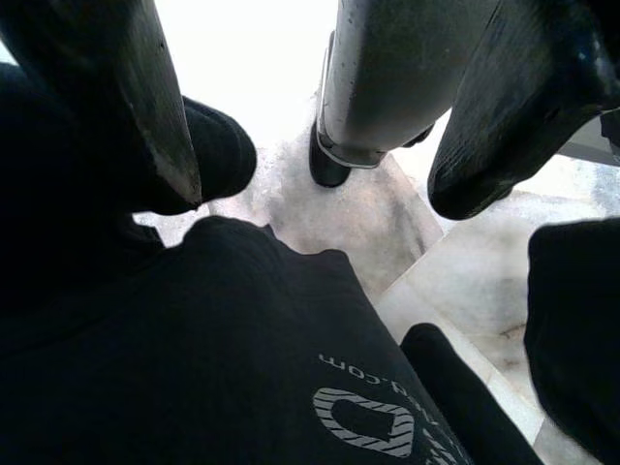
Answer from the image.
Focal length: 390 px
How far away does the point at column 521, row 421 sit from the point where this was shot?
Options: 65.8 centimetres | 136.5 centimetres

65.8 centimetres

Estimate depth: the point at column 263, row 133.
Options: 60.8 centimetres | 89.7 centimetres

60.8 centimetres

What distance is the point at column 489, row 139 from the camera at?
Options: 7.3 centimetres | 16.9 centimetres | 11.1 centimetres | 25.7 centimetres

7.3 centimetres

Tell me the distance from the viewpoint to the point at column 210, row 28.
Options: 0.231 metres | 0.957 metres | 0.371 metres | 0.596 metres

0.596 metres

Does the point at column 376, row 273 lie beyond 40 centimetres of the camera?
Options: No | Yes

Yes

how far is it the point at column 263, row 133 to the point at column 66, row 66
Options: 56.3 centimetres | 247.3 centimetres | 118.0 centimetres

56.3 centimetres

